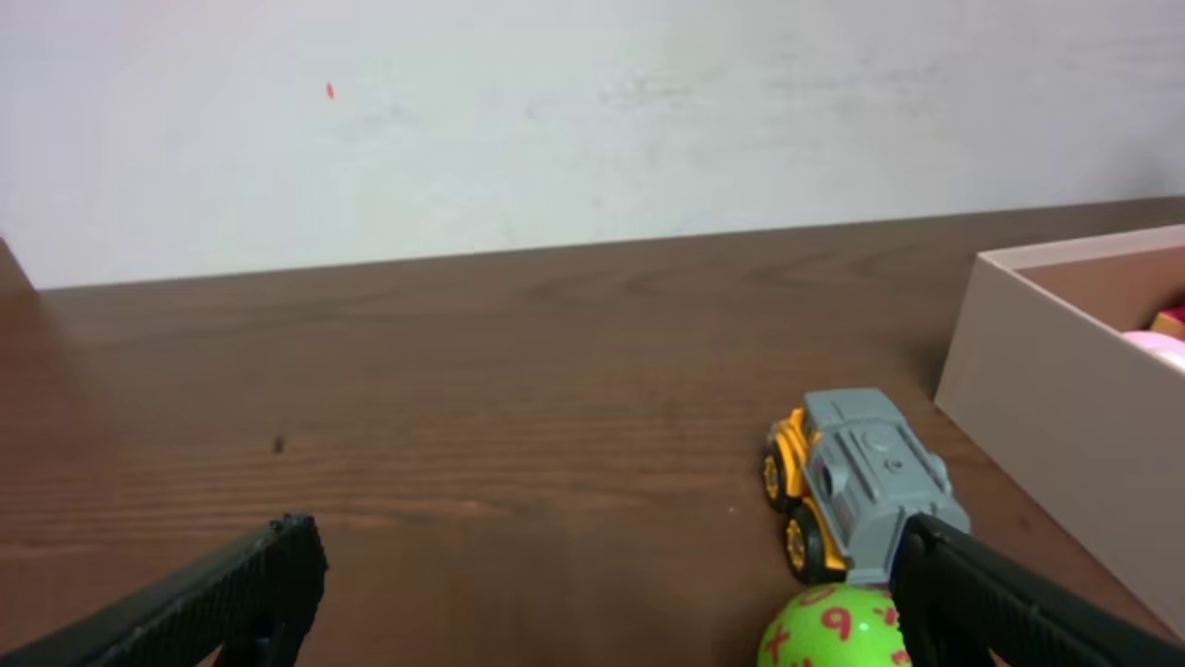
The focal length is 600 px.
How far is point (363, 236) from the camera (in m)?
0.59
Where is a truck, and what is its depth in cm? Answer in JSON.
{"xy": [854, 475], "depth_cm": 23.9}
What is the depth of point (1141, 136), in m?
0.58
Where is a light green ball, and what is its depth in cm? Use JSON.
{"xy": [834, 630], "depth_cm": 18.6}
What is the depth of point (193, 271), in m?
0.60
